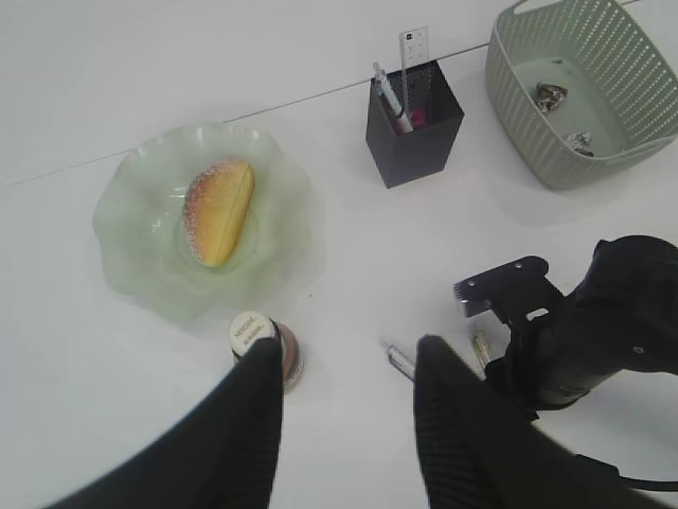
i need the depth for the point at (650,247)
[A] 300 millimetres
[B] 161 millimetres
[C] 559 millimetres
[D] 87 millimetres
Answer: A
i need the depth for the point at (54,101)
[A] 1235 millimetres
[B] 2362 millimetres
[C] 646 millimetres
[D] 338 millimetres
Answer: C
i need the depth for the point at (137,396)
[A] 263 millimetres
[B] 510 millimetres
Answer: B
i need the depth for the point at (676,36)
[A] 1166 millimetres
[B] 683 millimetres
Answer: B
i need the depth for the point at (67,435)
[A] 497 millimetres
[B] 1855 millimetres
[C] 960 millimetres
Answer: A
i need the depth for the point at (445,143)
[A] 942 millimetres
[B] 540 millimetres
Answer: B
